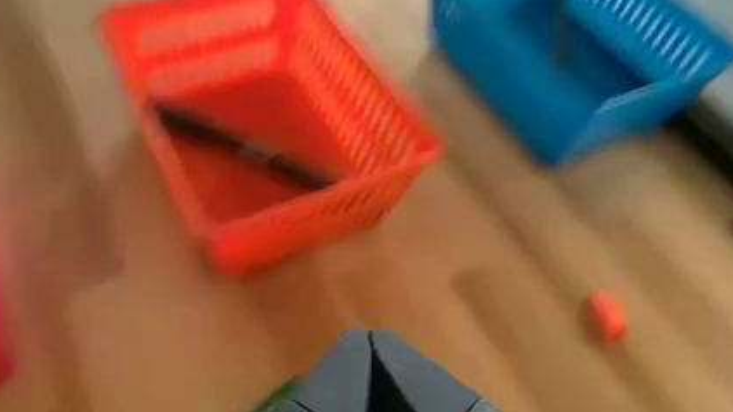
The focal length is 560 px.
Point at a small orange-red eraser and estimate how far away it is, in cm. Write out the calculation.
Location: (608, 315)
Opposite edges: (599, 293), (618, 339)
Apparent size = sqrt((618 - 599)^2 + (339 - 293)^2) = 50 px
Real size: about 2.3 cm
Depth = focal length * real size / apparent size = 560 * 2.3 / 50 = 25.8 cm
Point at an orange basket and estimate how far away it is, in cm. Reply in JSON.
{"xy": [237, 51], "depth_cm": 32.2}
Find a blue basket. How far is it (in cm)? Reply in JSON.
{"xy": [647, 53], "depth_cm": 34.0}
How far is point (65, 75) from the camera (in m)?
0.332
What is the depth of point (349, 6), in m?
0.389
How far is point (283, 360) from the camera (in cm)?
24.4
